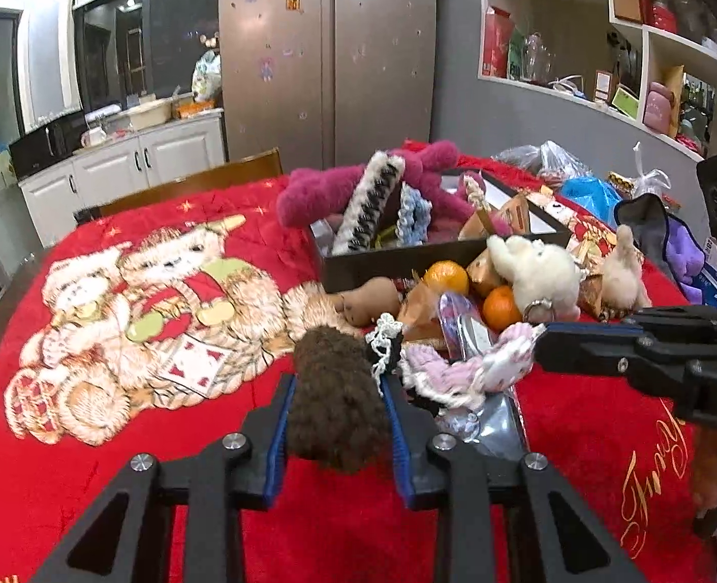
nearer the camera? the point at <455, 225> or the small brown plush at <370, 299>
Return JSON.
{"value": "small brown plush at <370, 299>"}
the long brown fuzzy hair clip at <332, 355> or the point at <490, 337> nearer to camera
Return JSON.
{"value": "long brown fuzzy hair clip at <332, 355>"}
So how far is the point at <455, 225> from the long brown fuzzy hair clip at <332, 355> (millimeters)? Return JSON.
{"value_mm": 280}
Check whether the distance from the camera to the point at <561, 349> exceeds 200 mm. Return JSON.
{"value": false}
